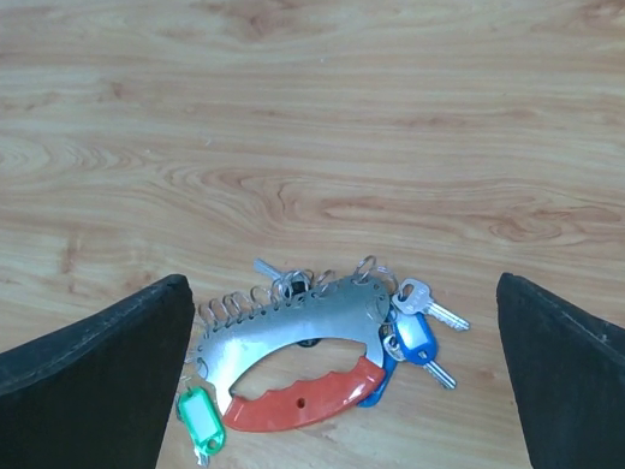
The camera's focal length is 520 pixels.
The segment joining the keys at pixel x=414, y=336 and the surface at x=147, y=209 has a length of 26 centimeters.
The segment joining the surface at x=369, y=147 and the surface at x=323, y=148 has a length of 4 centimeters.
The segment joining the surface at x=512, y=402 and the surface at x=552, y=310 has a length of 23 centimeters.
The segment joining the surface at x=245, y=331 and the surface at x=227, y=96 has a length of 23 centimeters.
